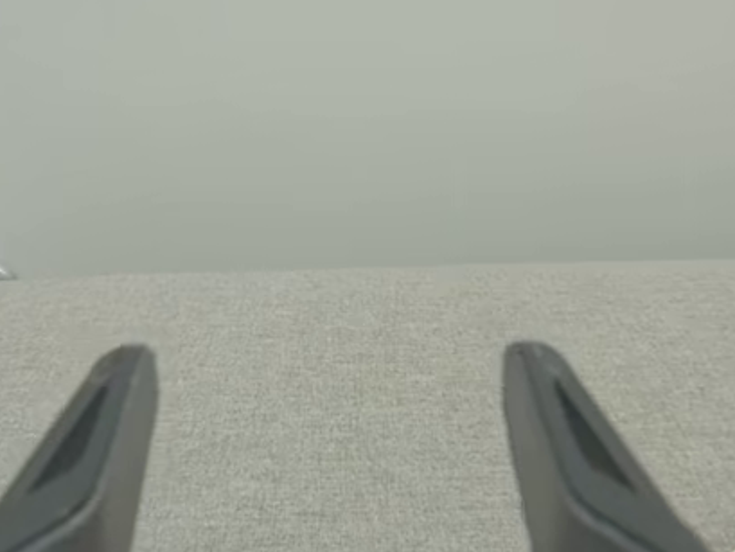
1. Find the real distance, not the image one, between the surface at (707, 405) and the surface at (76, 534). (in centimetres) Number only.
31.2
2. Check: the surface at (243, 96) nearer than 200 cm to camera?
yes
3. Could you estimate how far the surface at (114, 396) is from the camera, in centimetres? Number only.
9.2
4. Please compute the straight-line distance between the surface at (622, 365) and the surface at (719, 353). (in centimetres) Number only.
4.3
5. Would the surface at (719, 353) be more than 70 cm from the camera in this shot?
no
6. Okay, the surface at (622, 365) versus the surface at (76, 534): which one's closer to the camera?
surface at (76, 534)
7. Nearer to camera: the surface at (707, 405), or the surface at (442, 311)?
surface at (707, 405)
